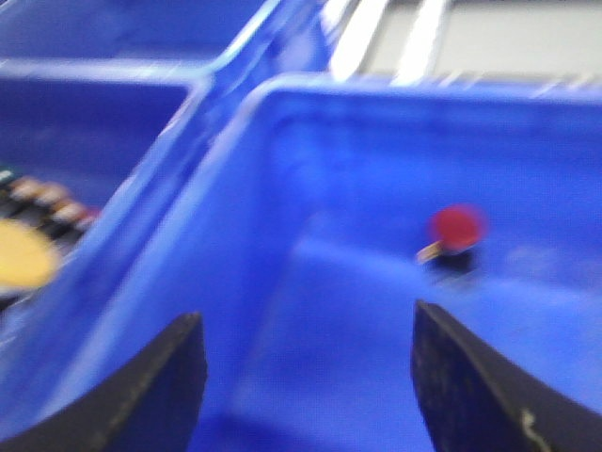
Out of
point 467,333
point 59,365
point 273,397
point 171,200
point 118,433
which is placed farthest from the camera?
point 273,397

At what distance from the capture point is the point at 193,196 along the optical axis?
297mm

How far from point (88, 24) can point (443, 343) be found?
2.699 ft

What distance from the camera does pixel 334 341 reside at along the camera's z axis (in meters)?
0.379

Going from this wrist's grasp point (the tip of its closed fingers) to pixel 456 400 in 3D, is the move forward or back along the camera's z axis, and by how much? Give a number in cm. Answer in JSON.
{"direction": "back", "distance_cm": 2.8}

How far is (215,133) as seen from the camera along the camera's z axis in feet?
1.310

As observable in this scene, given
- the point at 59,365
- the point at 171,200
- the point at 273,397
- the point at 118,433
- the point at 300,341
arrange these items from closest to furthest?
the point at 118,433 < the point at 59,365 < the point at 171,200 < the point at 273,397 < the point at 300,341

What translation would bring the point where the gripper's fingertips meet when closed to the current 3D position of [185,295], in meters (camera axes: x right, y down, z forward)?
(-0.075, 0.018, 0.172)

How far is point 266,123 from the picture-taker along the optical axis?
36.4 cm

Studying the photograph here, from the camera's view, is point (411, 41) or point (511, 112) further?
point (411, 41)

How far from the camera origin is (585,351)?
1.089 feet

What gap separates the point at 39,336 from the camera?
0.265 metres

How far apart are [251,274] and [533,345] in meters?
0.218

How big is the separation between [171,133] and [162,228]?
0.090 meters

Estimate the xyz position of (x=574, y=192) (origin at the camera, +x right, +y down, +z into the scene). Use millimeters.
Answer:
(199, -18, 343)

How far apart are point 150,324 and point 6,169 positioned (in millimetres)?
462

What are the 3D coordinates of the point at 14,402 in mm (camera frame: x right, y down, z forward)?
(-162, 104, 259)

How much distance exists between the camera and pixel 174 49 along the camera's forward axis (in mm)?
777

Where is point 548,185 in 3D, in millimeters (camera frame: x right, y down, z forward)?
(182, -23, 346)

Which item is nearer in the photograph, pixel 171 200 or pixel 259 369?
pixel 171 200

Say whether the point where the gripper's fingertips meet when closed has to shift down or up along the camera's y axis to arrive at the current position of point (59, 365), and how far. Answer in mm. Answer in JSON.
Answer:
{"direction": "down", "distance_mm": 59}

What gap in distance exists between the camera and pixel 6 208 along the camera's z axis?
52.1cm

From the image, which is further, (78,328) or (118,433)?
(78,328)

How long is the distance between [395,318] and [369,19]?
51.2cm

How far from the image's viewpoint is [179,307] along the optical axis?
0.934ft

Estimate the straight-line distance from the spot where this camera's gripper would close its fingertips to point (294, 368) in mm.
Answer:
270

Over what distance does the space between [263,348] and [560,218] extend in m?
0.261
